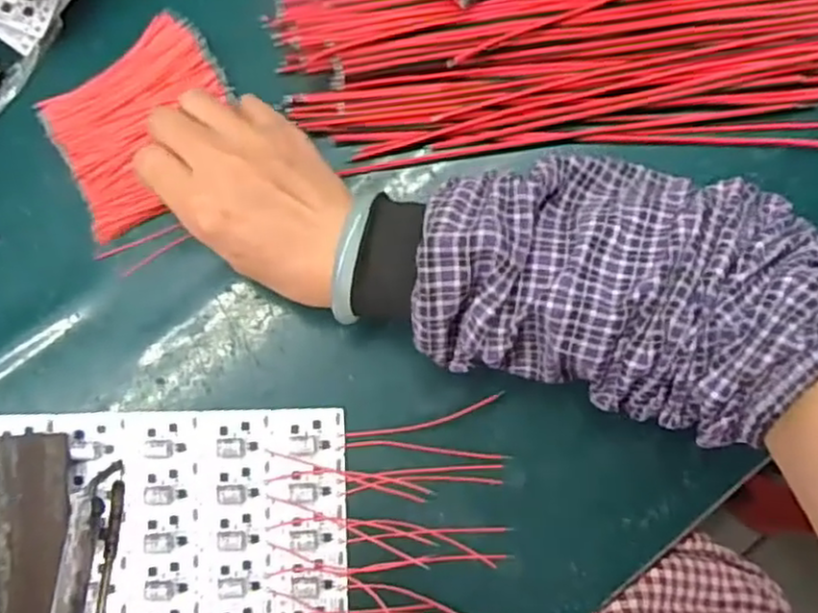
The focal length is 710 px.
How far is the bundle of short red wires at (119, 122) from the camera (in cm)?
39.7
